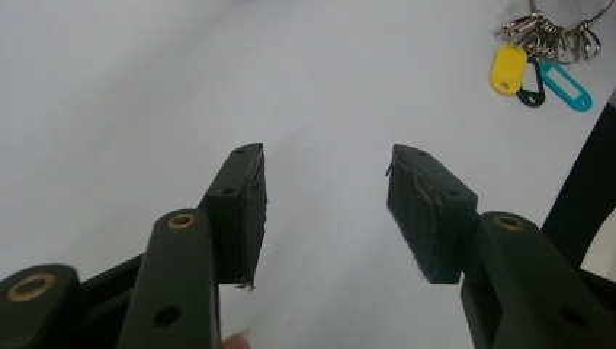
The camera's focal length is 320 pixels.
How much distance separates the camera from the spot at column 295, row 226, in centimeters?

approx. 16.9 centimeters

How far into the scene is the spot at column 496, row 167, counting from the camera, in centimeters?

approx. 20.7 centimeters

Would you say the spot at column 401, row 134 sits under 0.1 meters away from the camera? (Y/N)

N

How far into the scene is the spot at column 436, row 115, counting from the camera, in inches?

approx. 8.4 inches

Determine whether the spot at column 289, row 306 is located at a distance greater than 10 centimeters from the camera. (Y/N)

Y

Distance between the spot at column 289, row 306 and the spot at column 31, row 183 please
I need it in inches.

approx. 5.5 inches

